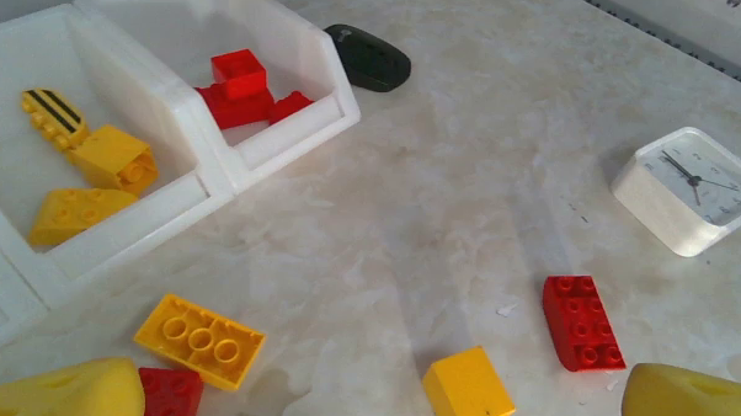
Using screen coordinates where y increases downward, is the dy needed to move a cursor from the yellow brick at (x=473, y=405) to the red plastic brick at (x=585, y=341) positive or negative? negative
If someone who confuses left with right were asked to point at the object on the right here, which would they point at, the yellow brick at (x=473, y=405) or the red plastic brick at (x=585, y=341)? the yellow brick
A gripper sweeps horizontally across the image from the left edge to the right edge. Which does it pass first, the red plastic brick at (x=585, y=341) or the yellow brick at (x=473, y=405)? the yellow brick
